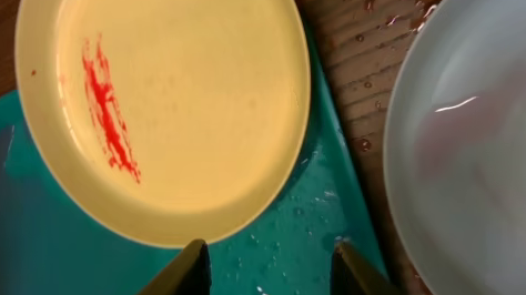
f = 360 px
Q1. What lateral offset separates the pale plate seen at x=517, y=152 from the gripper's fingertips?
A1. Close to 10.2 centimeters right.

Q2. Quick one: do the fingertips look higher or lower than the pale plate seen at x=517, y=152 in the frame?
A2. The fingertips are lower in the frame.

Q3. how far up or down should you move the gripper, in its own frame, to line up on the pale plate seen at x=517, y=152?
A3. 0.1 centimeters up relative to the gripper axis.

